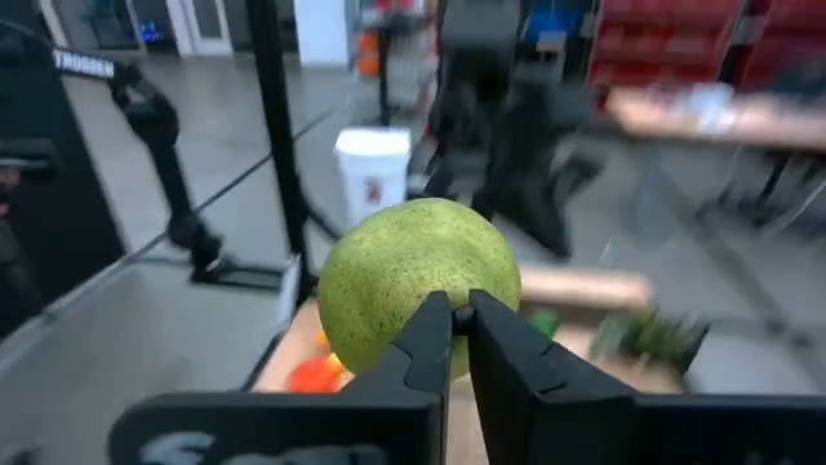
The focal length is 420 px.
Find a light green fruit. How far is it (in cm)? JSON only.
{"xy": [426, 247], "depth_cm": 13.7}
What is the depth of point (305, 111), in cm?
481.1
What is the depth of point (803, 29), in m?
3.537
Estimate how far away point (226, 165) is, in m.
3.494
